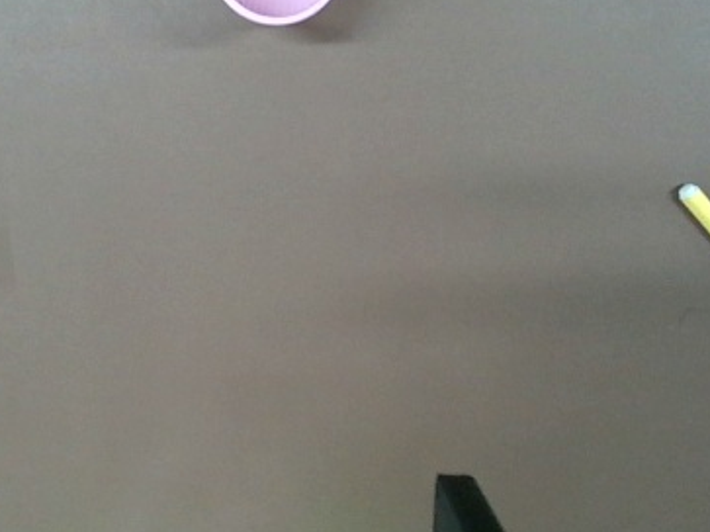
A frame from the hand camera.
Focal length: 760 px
Between the point at (67, 59) and the point at (446, 358), the one that comes first in depth is the point at (67, 59).
From where the picture was taken, the point at (2, 448) is about 65 centimetres away.
The distance from the camera to the point at (302, 351) is 65 centimetres.
The point at (239, 20) is at a depth of 57 centimetres.
